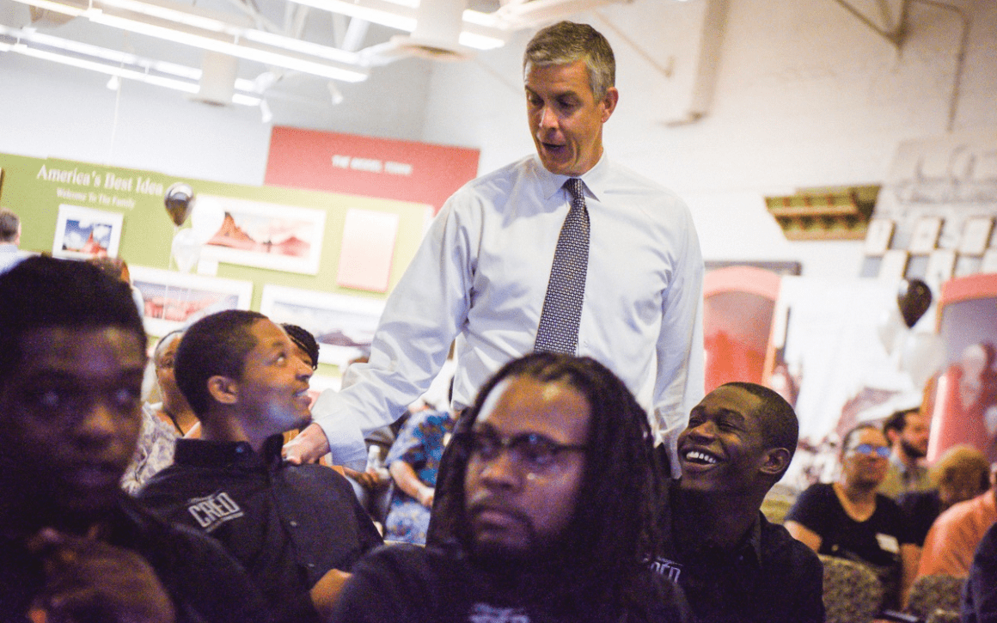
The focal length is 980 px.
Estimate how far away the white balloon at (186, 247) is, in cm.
777.3
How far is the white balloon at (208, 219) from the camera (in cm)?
781.2
